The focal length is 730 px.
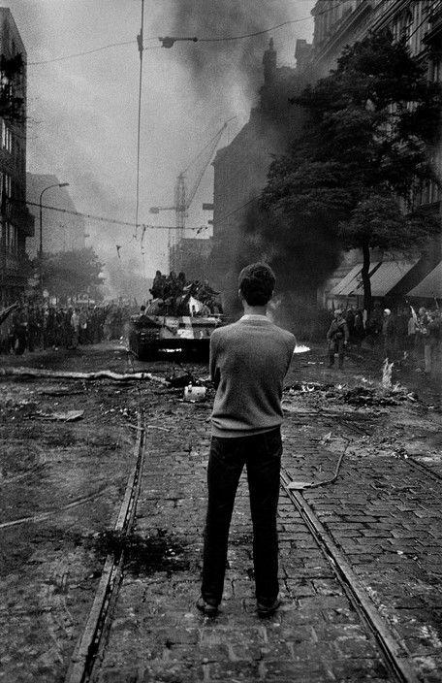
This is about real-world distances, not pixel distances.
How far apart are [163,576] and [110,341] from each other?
113ft

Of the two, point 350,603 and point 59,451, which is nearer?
point 350,603

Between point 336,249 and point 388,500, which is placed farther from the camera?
point 336,249

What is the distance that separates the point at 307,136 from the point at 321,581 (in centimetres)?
3274

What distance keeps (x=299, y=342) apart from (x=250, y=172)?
147 ft

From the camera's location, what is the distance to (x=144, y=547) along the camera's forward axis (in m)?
5.15

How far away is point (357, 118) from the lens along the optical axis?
30.7m

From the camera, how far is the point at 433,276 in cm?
2864

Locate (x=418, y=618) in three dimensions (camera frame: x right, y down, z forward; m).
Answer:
(1.09, 1.53, 4.03)

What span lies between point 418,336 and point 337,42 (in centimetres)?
3043

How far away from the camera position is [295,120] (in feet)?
155

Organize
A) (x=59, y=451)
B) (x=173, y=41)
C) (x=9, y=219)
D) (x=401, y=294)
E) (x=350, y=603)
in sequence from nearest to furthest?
(x=350, y=603) → (x=59, y=451) → (x=173, y=41) → (x=401, y=294) → (x=9, y=219)

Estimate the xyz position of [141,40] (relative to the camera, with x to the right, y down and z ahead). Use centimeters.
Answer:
(-260, -978, 2359)

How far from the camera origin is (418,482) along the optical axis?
728cm

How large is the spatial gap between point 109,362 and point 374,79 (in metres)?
17.9

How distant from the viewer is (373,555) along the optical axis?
198 inches

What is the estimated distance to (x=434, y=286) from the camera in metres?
27.5

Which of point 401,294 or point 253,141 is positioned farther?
point 253,141

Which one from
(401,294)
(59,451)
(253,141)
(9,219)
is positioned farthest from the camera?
(253,141)

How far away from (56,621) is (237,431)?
145 cm

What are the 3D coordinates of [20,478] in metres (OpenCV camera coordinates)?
(-2.04, 1.40, 7.42)

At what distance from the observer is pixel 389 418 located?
11.7m

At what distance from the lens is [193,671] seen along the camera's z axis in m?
3.41
